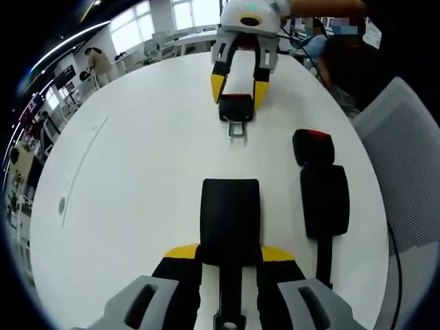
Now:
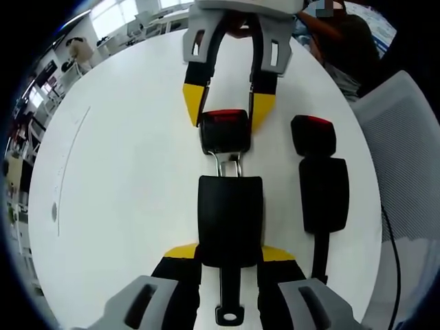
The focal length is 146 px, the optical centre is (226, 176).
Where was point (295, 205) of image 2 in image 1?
[296, 211]
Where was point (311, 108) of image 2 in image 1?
[312, 124]
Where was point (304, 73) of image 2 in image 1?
[306, 93]
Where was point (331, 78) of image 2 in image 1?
[331, 95]
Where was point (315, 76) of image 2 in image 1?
[316, 95]
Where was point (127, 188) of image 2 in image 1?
[137, 191]
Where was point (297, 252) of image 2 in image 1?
[299, 258]
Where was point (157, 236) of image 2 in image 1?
[162, 237]
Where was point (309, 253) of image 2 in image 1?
[312, 259]
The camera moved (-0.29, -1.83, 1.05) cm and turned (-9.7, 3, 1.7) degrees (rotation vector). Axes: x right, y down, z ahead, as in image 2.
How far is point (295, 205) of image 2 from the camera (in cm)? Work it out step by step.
In image 1: (296, 211)
Lens distortion: too large to triangulate
Depth ≈ 13.6 cm
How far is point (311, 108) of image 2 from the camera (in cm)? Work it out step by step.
In image 1: (312, 124)
Lens distortion: too large to triangulate
Depth ≈ 17.5 cm
